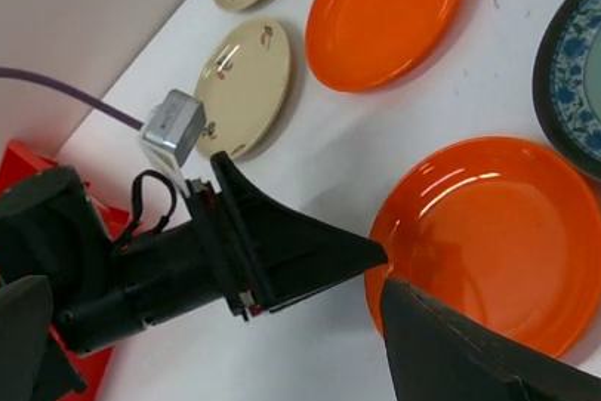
In the direction the gripper is pointing, how far off is the orange plate at (x=493, y=225), in centimetres?
About 14.2 centimetres

Please report the left/right offset of the orange plate at (x=493, y=225) from the gripper. Answer in centimetres.
Right 16.1 centimetres

